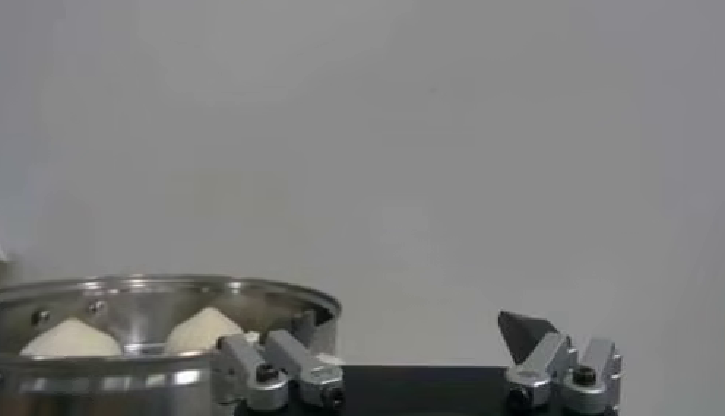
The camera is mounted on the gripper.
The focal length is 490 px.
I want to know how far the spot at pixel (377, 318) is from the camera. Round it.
The camera is 25 in from the spot at pixel (377, 318).
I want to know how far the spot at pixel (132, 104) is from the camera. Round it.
The camera is 33 in from the spot at pixel (132, 104).
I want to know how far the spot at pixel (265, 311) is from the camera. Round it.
The camera is 19 in from the spot at pixel (265, 311).
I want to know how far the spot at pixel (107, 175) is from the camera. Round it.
The camera is 33 in from the spot at pixel (107, 175).
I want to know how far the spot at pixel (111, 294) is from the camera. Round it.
The camera is 19 in from the spot at pixel (111, 294).
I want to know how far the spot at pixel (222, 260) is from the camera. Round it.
The camera is 29 in from the spot at pixel (222, 260).
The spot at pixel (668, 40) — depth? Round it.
Approximately 21 in.
